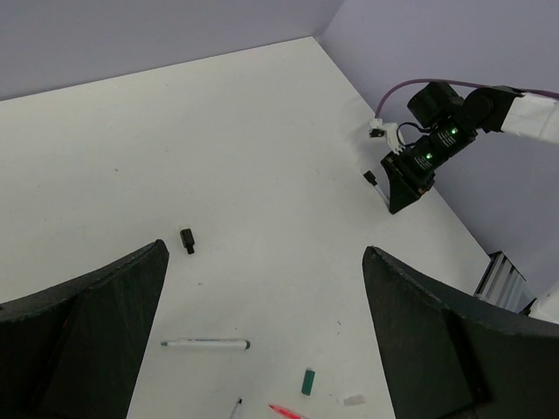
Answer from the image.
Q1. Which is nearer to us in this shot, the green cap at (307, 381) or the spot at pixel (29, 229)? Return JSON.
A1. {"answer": "spot at pixel (29, 229)"}

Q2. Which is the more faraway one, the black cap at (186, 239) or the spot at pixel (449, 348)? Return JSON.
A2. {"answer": "black cap at (186, 239)"}

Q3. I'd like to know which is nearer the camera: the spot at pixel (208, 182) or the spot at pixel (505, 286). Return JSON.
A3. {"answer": "spot at pixel (208, 182)"}

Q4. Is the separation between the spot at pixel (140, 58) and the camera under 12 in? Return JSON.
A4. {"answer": false}

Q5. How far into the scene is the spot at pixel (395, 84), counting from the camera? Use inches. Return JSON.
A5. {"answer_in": 32.1}

